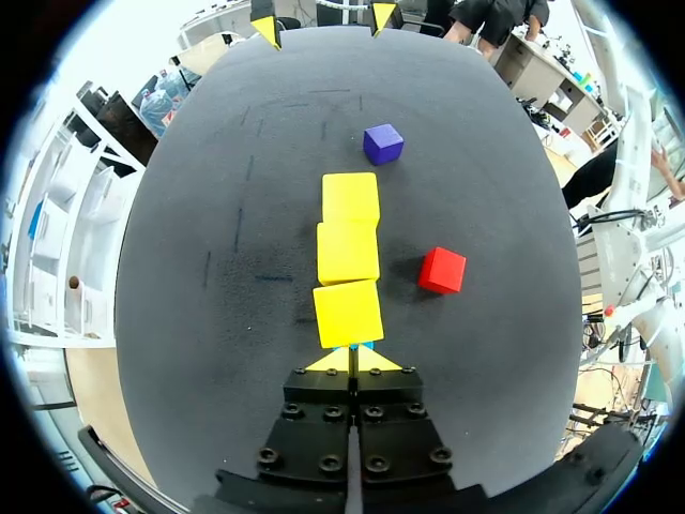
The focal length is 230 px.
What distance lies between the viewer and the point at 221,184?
0.719ft

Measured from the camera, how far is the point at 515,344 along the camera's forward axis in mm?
190

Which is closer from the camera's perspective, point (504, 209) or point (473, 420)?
point (473, 420)

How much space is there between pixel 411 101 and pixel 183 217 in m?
0.342

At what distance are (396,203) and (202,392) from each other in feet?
0.939

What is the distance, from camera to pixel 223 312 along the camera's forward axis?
190mm

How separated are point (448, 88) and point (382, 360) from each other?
0.415m

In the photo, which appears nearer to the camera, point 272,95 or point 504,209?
point 504,209

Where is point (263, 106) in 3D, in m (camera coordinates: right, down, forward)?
(-0.128, -0.224, 0.250)

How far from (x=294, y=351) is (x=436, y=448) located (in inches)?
6.36

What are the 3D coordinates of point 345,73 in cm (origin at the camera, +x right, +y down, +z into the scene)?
(-1.2, -30.7, 27.2)

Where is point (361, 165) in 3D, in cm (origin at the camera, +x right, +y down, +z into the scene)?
(0.9, -10.4, 22.8)

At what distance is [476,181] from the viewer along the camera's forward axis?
23.0 cm

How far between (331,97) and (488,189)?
0.242 m

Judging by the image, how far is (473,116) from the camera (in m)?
0.260

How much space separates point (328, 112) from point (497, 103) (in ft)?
1.056

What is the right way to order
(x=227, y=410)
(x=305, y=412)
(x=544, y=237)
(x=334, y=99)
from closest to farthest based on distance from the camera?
1. (x=305, y=412)
2. (x=227, y=410)
3. (x=544, y=237)
4. (x=334, y=99)

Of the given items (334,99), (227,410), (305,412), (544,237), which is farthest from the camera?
(334,99)

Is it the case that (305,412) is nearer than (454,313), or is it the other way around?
(305,412)

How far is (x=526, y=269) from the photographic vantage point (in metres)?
0.208

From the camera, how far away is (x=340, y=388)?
0.240ft

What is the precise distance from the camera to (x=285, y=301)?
0.195m

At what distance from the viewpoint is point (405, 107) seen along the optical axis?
0.254 meters
